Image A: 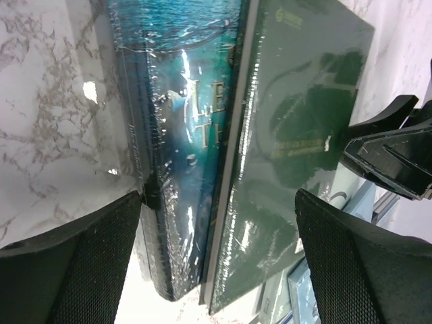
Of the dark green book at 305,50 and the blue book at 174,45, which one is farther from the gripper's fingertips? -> the dark green book
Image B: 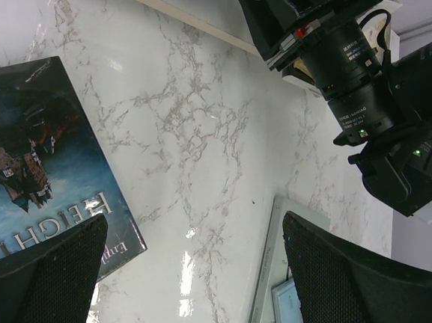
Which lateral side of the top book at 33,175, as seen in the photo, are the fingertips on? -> right
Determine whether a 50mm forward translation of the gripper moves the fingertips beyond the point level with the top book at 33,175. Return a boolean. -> false
